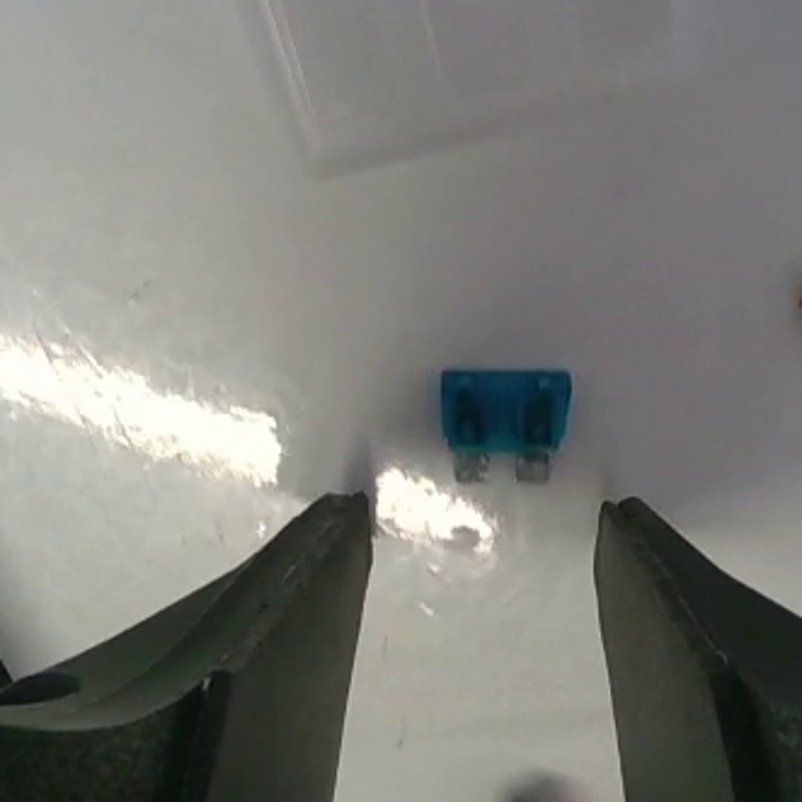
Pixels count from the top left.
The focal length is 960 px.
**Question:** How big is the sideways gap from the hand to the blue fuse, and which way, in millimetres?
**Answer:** 6 mm to the right

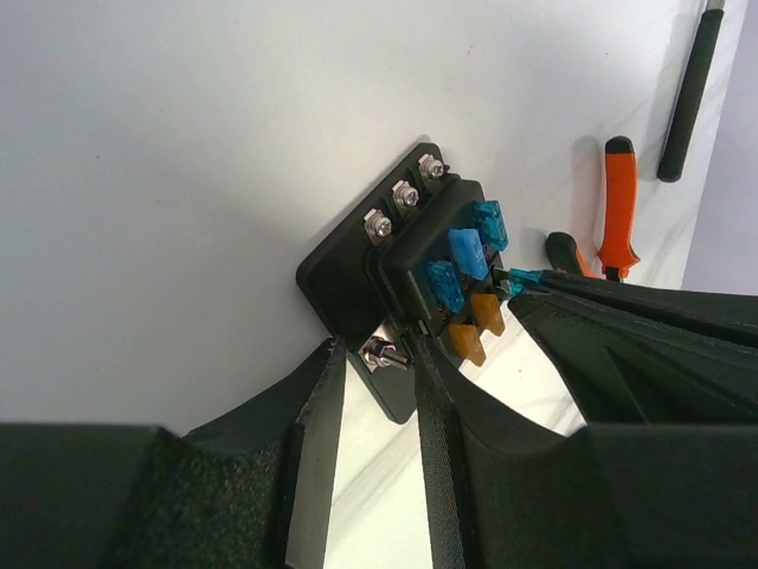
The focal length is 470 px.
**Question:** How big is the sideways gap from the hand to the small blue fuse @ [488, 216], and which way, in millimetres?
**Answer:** 44 mm to the right

